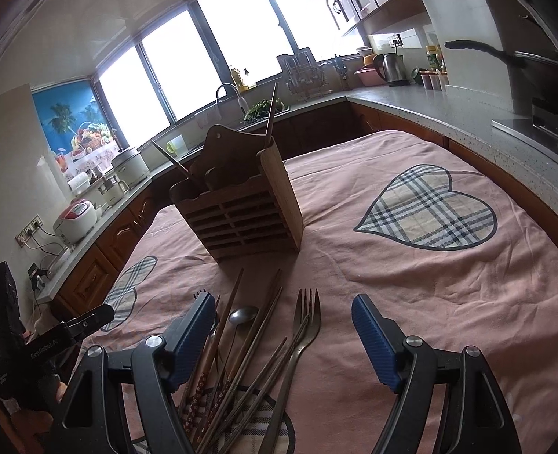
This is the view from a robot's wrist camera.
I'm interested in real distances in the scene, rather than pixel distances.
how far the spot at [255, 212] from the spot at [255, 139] Approximately 9.8cm.
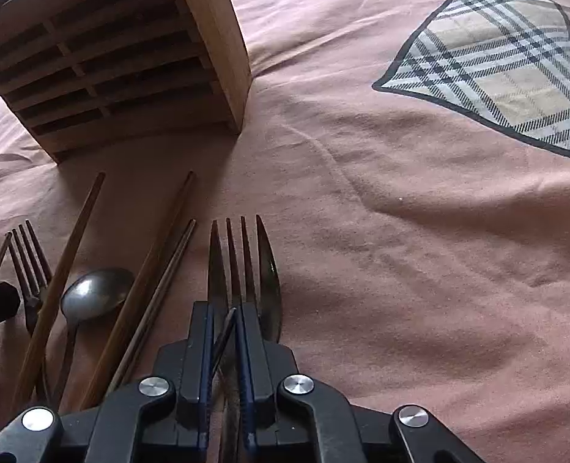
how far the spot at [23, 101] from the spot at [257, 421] Approximately 22.3cm.
